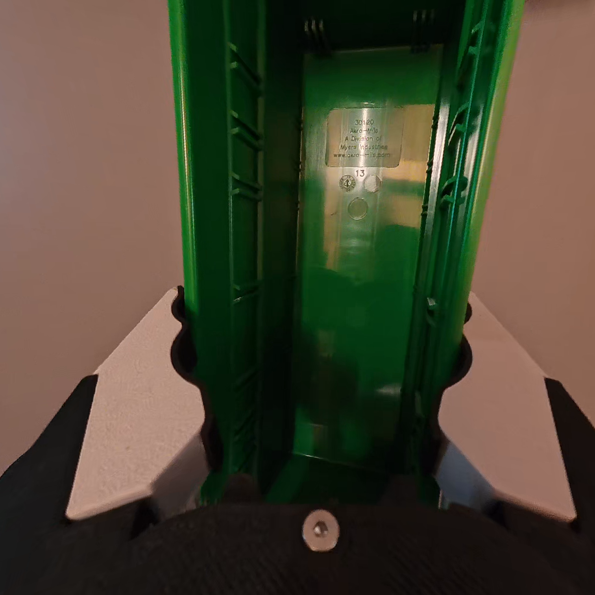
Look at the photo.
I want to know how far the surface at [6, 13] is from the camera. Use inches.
12.6 inches
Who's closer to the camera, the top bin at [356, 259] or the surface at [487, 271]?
The top bin at [356, 259]
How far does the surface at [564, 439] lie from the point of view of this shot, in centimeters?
6.2 centimeters
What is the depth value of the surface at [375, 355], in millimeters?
193 millimeters
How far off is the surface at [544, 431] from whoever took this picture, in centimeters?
6.4 centimeters
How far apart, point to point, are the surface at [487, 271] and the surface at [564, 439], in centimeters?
20.7 centimeters
